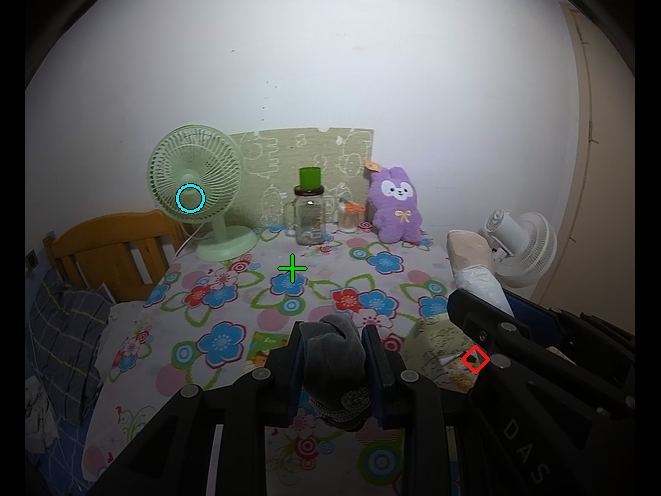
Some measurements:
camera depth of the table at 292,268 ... 50.7 cm
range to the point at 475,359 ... 24.2 cm
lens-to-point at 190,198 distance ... 41.6 cm
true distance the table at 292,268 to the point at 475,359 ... 39.0 cm
